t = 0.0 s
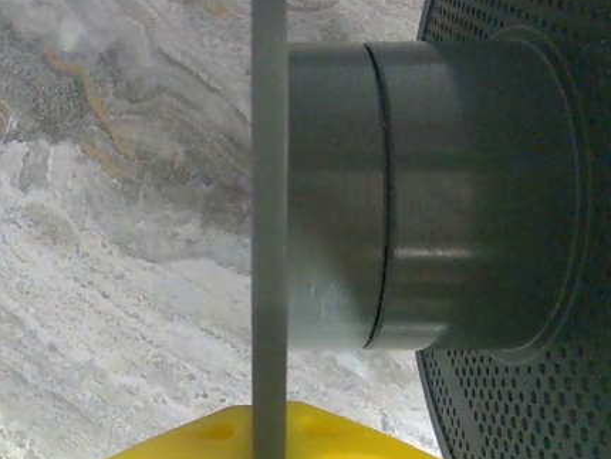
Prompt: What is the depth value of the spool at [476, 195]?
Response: Approx. 10.7 centimeters

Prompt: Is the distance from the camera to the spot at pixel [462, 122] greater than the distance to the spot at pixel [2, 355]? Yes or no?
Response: No

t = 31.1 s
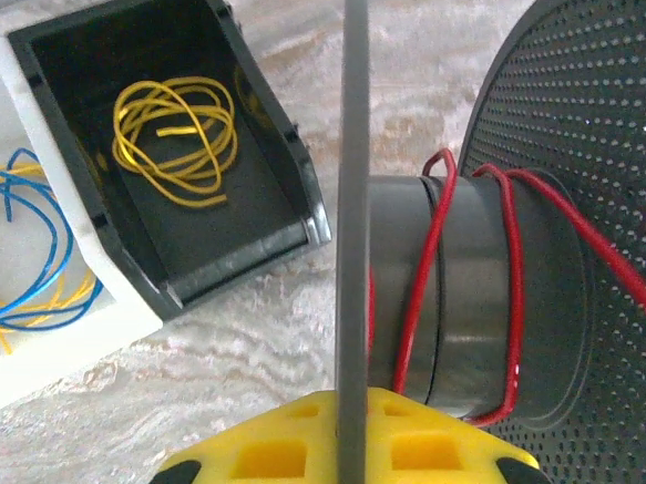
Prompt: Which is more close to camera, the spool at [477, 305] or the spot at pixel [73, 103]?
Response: The spool at [477, 305]

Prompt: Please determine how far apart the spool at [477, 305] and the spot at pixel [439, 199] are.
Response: Approx. 3.1 centimeters

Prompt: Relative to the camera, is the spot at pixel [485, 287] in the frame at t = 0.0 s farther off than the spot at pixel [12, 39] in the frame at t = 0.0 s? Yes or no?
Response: No

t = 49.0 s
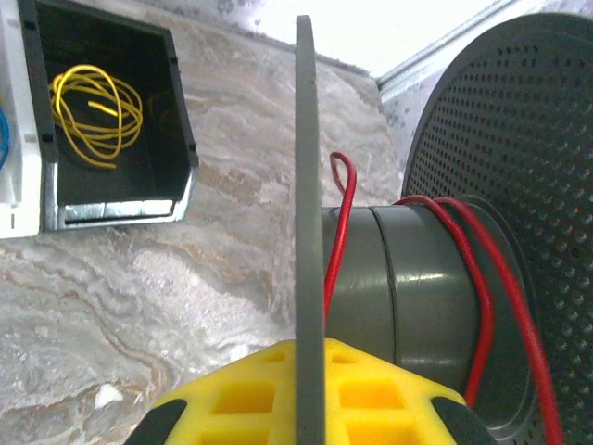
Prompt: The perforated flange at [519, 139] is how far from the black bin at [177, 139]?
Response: Approx. 29.6 centimeters

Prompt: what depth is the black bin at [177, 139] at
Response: Approx. 34.0 centimeters

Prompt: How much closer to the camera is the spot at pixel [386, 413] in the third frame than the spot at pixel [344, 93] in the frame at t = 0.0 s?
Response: 4.9 centimeters

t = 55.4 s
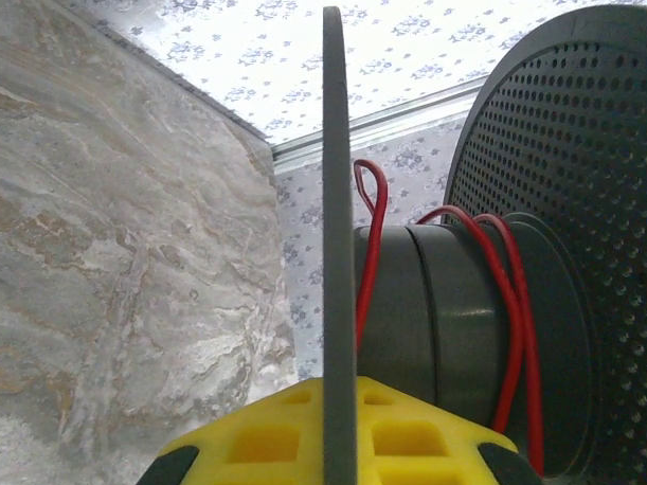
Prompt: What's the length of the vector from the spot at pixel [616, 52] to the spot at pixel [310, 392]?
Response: Approx. 10.9 centimeters

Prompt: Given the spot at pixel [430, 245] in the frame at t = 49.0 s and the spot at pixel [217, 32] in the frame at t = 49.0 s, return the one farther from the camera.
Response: The spot at pixel [217, 32] in the frame at t = 49.0 s

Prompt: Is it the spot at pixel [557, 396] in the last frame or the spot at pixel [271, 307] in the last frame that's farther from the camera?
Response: The spot at pixel [271, 307] in the last frame

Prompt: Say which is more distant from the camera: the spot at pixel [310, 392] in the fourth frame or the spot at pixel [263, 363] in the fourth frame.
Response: The spot at pixel [263, 363] in the fourth frame

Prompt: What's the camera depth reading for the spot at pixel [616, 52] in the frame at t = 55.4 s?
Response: Approx. 10.1 centimeters

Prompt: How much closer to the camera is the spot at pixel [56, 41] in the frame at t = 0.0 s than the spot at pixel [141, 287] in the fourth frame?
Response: 18.0 centimeters

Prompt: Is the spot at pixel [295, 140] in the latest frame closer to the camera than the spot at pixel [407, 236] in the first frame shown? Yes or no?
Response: No

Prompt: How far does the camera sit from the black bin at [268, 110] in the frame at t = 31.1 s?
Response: Approx. 25.4 centimeters

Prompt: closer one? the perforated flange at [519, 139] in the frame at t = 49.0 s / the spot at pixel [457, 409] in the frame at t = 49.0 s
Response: The spot at pixel [457, 409] in the frame at t = 49.0 s

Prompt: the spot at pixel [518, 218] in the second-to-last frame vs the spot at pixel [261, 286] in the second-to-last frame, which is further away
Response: The spot at pixel [261, 286] in the second-to-last frame

